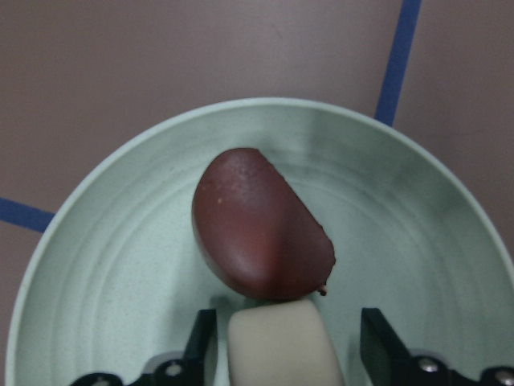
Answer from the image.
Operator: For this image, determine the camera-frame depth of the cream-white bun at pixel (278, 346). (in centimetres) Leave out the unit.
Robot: 11.8
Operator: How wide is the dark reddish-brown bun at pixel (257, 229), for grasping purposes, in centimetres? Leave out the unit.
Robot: 5.8
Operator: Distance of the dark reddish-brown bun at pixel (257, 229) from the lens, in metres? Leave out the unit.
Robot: 0.131
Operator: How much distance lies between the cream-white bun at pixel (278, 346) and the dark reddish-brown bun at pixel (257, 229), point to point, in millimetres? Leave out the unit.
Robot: 39
